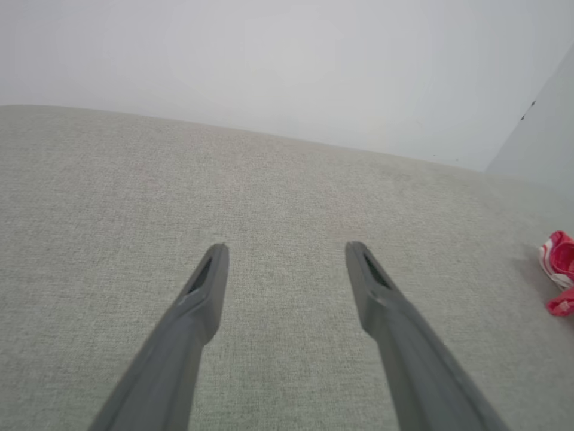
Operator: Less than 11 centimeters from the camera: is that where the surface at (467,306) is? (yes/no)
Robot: No.
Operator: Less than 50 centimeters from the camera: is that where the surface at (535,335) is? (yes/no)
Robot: Yes.
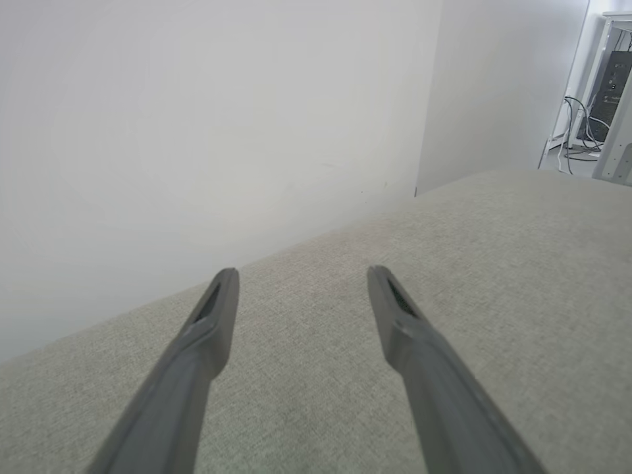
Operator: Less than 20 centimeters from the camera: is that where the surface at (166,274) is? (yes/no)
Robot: No.
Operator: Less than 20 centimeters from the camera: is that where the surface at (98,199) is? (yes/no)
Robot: No.
